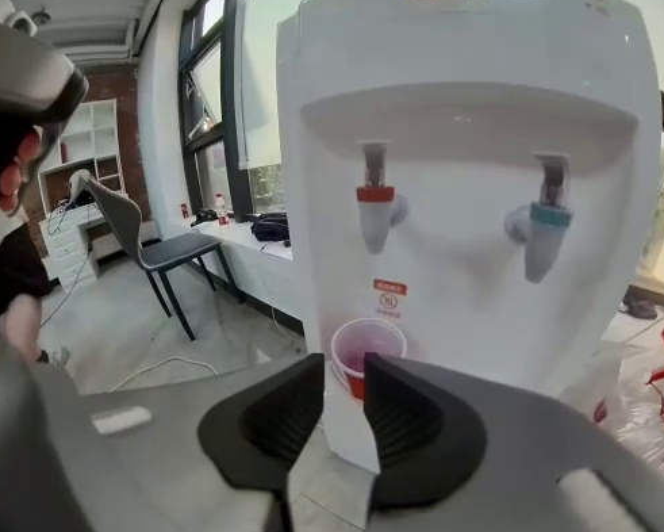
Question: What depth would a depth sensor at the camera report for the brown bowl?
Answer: not visible

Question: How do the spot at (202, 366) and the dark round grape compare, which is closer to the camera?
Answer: dark round grape not found

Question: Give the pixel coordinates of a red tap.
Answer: (375, 215)

